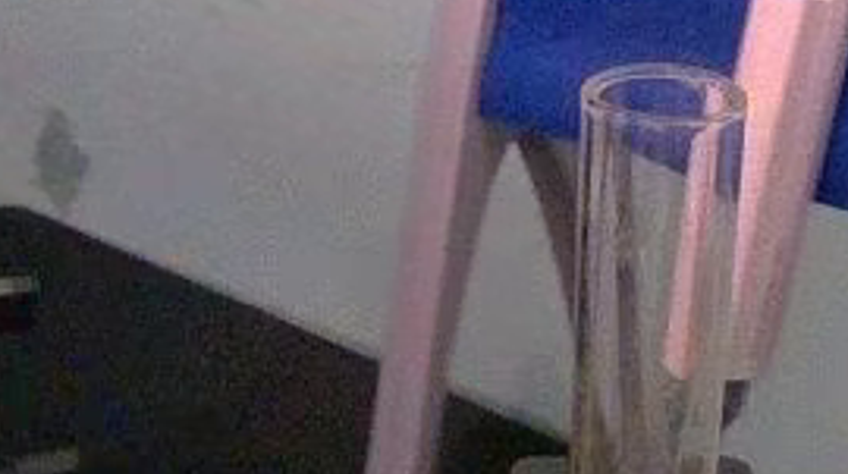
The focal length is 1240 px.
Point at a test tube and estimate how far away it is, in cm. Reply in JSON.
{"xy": [661, 387], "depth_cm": 12.5}
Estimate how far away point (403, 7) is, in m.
0.597
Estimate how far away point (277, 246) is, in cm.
70.4
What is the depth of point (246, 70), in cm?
68.3
